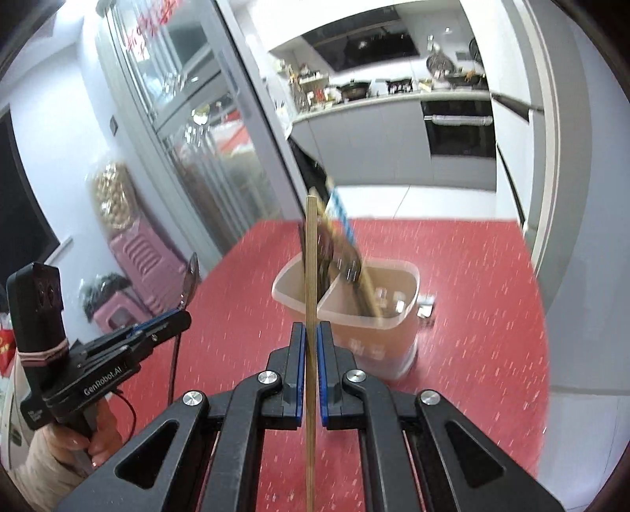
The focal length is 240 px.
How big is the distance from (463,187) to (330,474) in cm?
199.7

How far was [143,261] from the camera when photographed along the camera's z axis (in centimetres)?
123.9

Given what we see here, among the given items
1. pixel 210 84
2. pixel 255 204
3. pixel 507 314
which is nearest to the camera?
pixel 507 314

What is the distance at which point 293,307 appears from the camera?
0.247 metres

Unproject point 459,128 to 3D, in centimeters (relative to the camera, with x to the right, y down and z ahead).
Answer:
(106.9, -99.1, 125.3)

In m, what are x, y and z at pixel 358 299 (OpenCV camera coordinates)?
(0.055, 0.034, 0.262)

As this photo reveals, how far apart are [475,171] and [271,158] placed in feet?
5.340

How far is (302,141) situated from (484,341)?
7.575ft

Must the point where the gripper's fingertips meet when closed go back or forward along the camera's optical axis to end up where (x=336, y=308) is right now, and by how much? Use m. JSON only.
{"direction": "forward", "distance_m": 0.129}

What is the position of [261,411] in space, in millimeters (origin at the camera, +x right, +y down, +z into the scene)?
(-15, 46, 67)

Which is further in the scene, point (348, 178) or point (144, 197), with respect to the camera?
point (348, 178)

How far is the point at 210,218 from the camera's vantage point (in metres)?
1.131

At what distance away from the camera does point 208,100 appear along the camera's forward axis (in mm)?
563

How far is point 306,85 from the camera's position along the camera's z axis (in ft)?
6.419

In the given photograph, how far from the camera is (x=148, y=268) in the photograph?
50.00 inches

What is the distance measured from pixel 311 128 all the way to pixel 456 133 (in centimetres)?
127.9

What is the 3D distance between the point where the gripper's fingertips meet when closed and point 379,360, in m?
0.153

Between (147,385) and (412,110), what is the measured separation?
2.034 metres

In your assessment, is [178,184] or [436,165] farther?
[436,165]

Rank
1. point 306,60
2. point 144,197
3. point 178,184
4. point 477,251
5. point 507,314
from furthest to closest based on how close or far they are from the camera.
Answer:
point 306,60
point 144,197
point 178,184
point 477,251
point 507,314

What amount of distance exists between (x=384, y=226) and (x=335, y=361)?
49.1cm

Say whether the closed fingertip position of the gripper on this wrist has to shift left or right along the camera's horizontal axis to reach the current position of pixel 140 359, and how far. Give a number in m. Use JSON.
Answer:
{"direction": "left", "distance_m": 0.118}

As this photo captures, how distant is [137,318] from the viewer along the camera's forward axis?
126.2 cm

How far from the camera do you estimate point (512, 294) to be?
0.908 feet

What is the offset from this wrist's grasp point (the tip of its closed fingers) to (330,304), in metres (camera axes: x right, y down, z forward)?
(0.021, 0.001, 0.122)

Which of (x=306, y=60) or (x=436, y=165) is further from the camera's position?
(x=306, y=60)

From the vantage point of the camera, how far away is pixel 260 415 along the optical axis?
0.213ft
